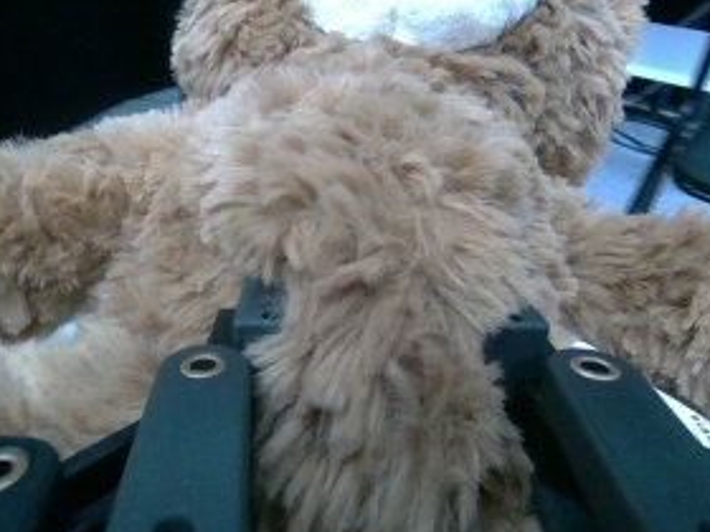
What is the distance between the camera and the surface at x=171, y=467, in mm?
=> ~54 mm
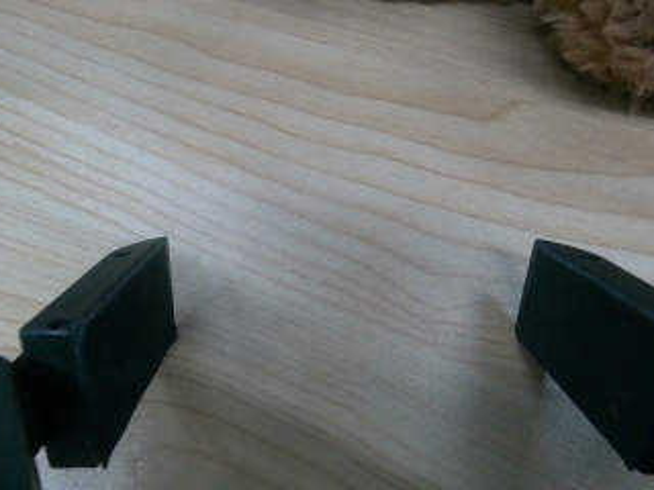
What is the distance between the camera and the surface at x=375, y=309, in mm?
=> ~106 mm
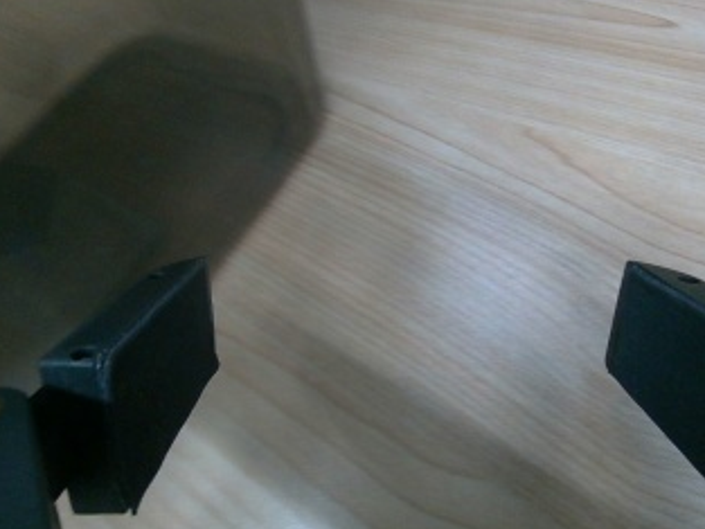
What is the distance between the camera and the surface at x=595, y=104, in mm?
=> ~150 mm
